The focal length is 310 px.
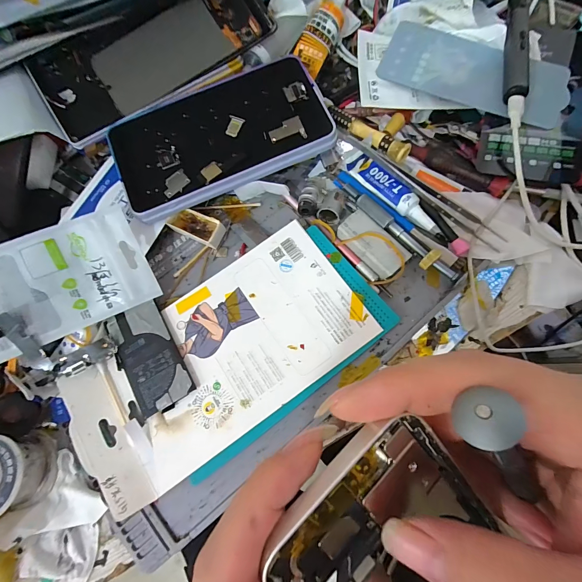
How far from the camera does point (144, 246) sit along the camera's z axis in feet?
0.864

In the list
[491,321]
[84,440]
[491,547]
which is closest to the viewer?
[491,547]

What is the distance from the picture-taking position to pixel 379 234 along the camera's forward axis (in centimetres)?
25.3

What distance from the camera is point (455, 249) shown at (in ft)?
0.835

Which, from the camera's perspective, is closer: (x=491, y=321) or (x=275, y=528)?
(x=275, y=528)

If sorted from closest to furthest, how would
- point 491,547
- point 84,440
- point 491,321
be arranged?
point 491,547 → point 84,440 → point 491,321

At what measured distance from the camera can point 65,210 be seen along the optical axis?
269 mm

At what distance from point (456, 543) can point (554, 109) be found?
336mm

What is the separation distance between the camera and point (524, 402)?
0.291 feet

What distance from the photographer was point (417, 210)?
255 millimetres

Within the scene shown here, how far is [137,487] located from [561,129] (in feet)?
1.427

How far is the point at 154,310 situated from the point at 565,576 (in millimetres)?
259

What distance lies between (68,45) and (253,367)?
35.0 centimetres

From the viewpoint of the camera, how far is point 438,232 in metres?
0.265

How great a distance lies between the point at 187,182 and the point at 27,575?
1.024 feet

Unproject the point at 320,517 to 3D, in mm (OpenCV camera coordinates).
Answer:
(9, 71, 96)

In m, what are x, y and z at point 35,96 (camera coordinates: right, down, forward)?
(-0.237, -0.181, 0.283)

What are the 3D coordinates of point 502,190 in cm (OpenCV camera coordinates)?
(17.8, -8.5, 25.8)

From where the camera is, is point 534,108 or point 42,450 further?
point 534,108

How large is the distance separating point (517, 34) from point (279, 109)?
0.708ft

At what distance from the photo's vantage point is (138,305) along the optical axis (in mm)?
252

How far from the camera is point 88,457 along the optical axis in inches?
8.59
